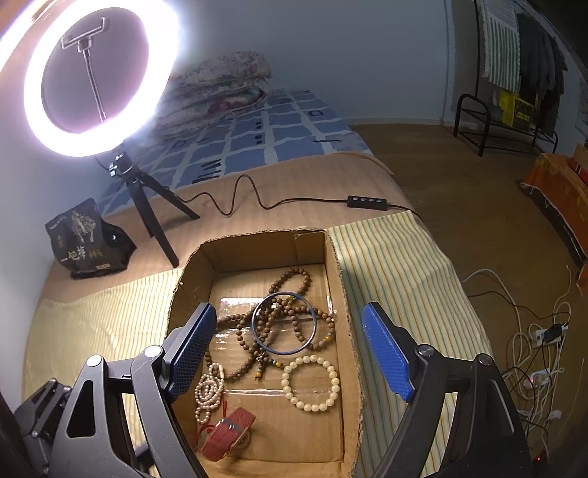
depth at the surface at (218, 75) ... 28.2 inches
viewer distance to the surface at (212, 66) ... 27.4 inches
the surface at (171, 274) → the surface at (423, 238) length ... 15.2 inches
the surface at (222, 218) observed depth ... 15.6 inches
